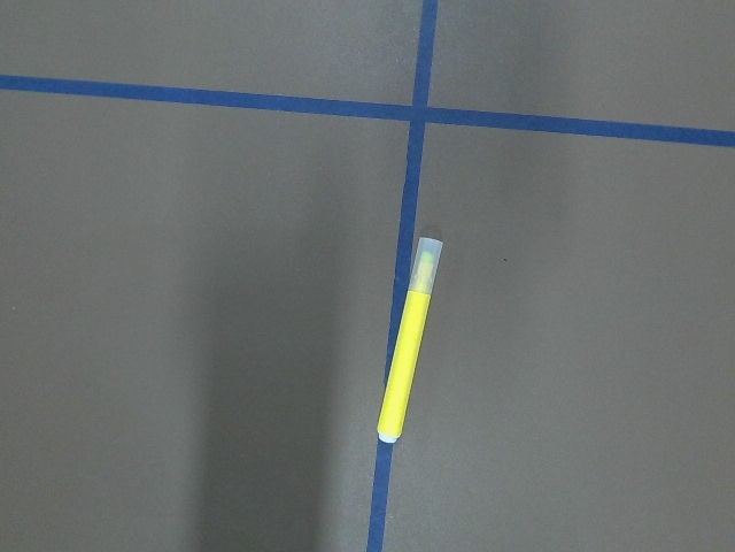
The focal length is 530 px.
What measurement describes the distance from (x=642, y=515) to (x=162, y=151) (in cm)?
40.0

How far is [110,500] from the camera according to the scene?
36.3cm

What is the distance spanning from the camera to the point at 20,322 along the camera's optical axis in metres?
0.37

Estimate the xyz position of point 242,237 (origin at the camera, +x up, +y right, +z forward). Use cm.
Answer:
(2.5, -8.5, 35.9)

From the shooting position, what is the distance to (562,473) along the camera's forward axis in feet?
1.13

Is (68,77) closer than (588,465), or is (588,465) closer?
(588,465)

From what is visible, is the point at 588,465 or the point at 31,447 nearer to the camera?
the point at 588,465

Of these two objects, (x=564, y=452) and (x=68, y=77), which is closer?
(x=564, y=452)

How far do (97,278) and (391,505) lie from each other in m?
0.25

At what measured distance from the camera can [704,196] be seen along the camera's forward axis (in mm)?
342

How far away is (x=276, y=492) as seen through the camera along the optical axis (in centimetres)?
35.6

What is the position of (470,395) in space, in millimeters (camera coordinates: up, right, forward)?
(-80, 68, 349)

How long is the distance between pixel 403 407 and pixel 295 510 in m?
0.10

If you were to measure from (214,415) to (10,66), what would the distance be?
28.3cm

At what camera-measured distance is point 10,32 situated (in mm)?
370

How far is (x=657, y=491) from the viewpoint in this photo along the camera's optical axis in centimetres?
34.1

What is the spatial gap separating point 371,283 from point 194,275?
12.1 centimetres

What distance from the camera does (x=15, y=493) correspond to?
0.37 m

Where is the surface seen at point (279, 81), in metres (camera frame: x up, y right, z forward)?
(0.131, -0.060, 0.359)

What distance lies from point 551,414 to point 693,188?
173mm

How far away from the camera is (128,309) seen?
363 millimetres
